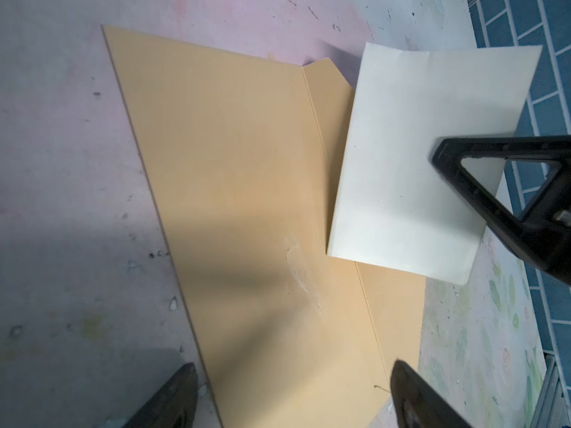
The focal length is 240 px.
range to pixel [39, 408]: 7.1 cm
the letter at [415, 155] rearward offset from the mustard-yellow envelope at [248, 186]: 2.7 cm
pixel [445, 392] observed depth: 20.2 cm
